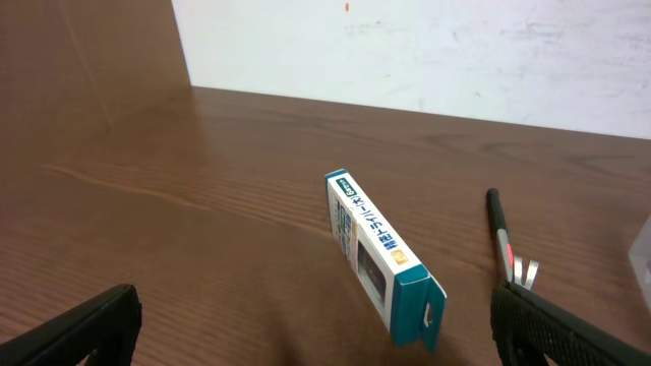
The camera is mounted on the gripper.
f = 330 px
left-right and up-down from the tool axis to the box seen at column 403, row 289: 48 millimetres to the right; 78 millimetres down
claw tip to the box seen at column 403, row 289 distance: 125 millimetres
